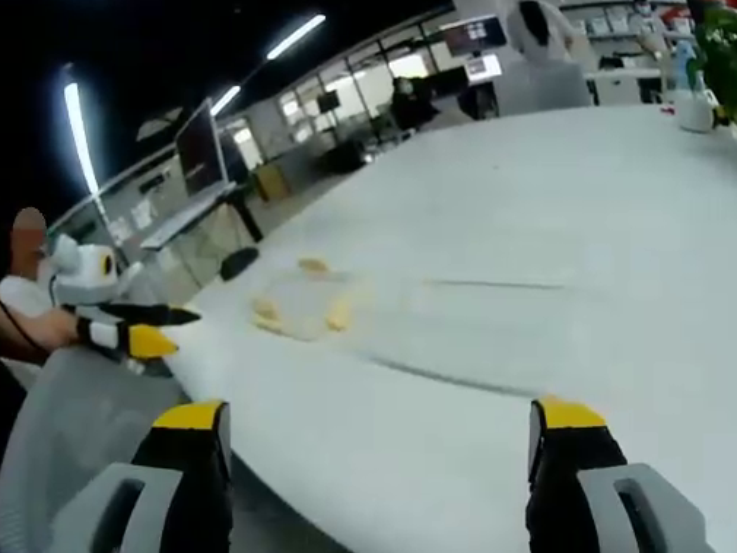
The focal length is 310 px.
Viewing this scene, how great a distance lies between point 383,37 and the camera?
12.301 feet

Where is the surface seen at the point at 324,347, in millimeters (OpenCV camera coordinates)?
(-43, 70, 296)

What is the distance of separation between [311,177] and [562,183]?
4.529 m

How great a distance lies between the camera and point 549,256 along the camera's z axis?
269mm

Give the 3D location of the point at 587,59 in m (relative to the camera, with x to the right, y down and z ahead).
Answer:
(2.042, -2.002, 1.783)

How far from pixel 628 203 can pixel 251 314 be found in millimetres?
522

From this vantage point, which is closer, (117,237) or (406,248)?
(406,248)

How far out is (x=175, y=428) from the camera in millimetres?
77

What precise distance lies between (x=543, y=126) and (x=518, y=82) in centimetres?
79.6

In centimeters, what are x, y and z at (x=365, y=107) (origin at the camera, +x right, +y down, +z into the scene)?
(-6.0, -262.9, 429.8)

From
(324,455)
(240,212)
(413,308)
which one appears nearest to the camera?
(324,455)

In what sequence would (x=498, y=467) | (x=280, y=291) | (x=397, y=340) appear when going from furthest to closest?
(x=280, y=291)
(x=397, y=340)
(x=498, y=467)

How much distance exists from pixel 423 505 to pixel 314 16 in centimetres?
503.1

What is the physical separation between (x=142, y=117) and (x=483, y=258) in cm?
546.8

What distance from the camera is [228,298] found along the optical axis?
1.646 feet

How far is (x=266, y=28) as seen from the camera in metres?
3.201

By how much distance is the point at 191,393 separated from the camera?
1.012 feet

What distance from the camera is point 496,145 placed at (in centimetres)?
66.3

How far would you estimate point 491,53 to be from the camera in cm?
251.6

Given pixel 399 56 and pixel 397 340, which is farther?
pixel 399 56

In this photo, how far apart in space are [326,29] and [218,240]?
4621 millimetres

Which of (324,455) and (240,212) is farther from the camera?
(240,212)

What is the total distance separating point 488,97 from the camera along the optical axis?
10.345 ft
